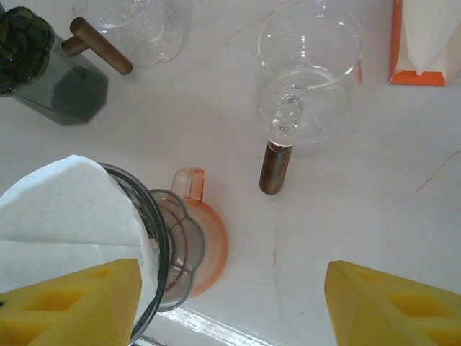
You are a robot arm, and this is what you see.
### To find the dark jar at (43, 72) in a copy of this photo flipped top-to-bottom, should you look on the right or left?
Left

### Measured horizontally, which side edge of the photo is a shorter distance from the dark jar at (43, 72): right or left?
Left

